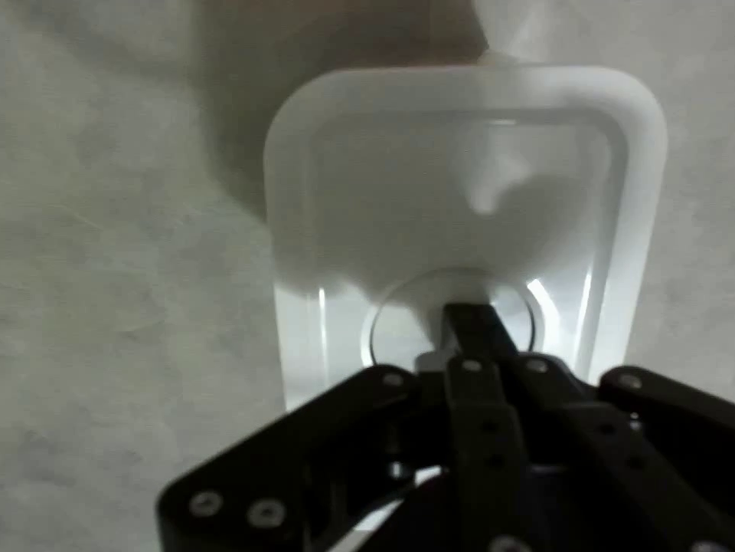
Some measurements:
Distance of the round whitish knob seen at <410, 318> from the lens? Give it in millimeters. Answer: 171 millimeters
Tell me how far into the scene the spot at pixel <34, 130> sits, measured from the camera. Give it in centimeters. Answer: 30.9 centimeters
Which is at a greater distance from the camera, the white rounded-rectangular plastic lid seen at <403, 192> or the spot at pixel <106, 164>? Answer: the spot at pixel <106, 164>
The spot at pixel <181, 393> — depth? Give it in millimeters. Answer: 391 millimeters
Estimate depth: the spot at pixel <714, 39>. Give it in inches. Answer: 11.3 inches
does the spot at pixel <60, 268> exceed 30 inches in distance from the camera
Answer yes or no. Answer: no
